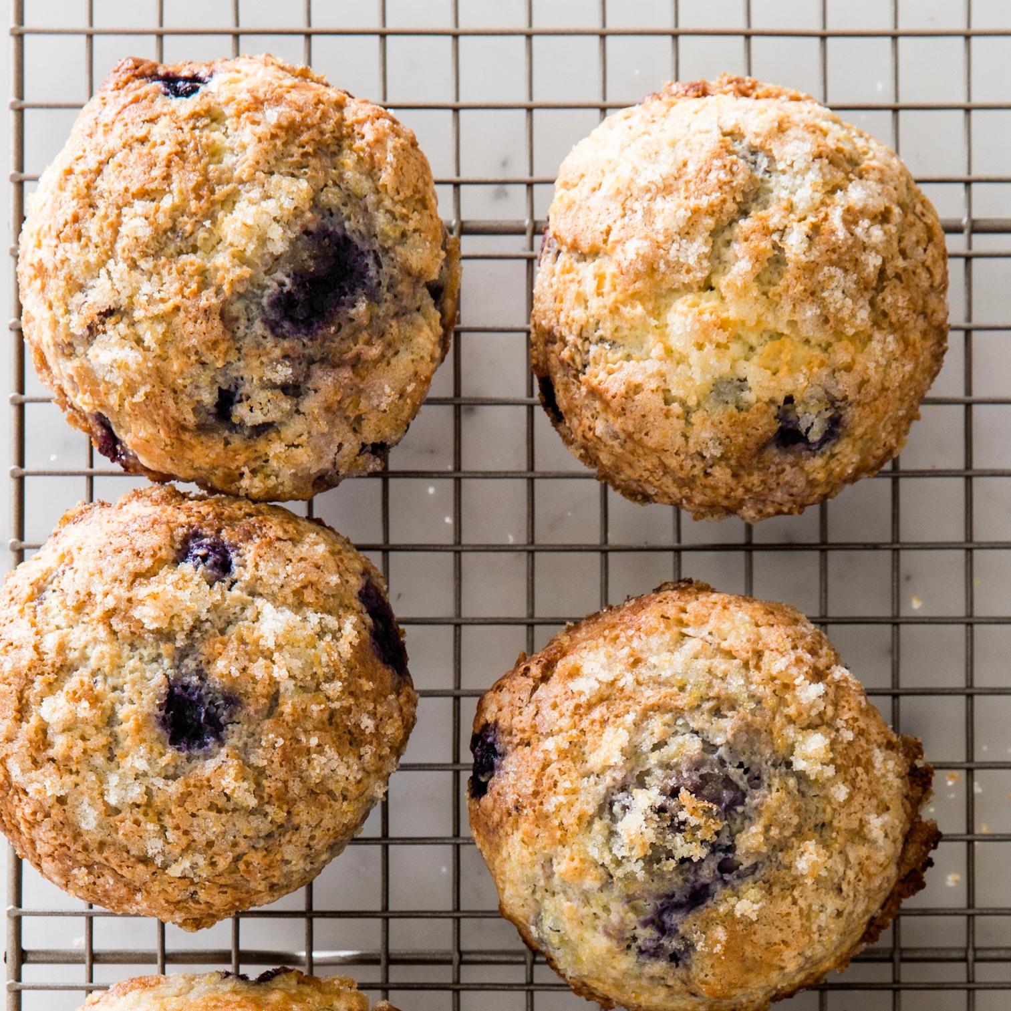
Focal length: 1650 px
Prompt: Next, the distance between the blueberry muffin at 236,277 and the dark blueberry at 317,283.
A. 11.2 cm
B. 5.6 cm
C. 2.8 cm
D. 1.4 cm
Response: D

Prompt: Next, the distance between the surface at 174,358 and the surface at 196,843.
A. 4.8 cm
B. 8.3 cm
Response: B

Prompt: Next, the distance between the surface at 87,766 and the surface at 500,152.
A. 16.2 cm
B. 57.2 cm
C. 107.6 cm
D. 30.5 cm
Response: A

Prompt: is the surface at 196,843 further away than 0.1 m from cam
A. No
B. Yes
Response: B

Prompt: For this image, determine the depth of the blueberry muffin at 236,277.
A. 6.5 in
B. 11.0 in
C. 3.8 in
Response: B

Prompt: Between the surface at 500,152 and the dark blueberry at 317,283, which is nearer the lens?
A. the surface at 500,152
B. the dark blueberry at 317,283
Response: B

